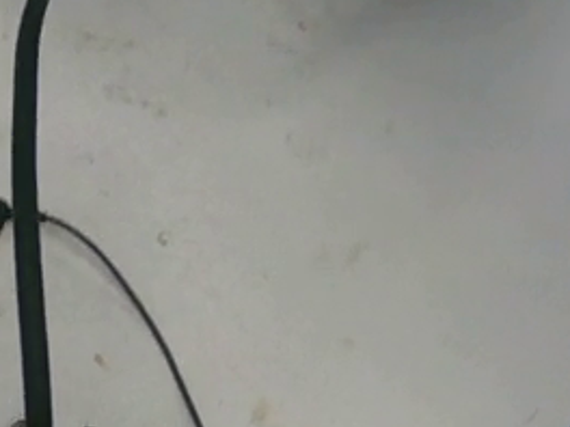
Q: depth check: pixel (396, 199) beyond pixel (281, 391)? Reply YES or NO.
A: YES
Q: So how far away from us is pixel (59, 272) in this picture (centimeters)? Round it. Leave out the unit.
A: 36
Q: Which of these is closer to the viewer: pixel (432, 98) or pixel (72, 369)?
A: pixel (72, 369)
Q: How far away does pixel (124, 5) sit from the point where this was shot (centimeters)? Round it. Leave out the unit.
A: 44
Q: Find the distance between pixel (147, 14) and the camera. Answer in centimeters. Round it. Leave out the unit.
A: 44
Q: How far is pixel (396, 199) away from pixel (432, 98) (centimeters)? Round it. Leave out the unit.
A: 7
